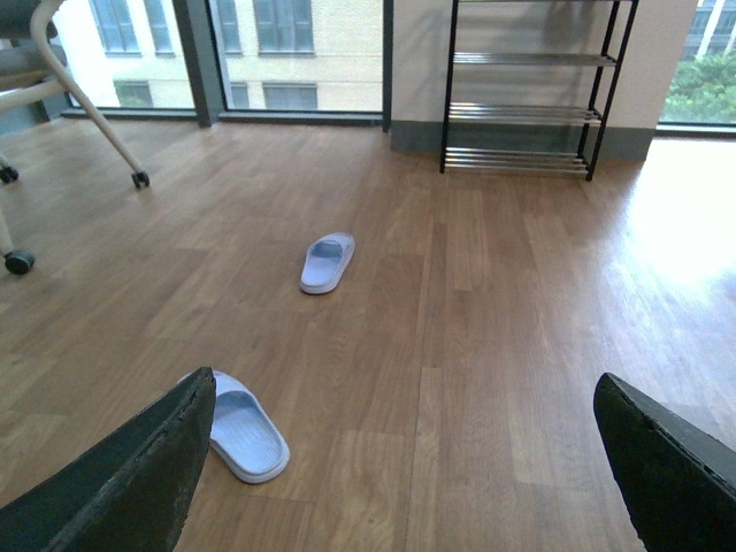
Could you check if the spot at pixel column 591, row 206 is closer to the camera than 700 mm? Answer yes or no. no
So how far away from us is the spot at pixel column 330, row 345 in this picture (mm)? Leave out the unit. 866
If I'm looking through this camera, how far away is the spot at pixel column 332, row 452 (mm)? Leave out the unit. 679
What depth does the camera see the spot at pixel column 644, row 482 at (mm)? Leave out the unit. 82
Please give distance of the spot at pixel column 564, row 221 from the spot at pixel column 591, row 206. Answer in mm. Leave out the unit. 161
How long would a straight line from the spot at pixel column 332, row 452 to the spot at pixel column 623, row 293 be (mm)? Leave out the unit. 746
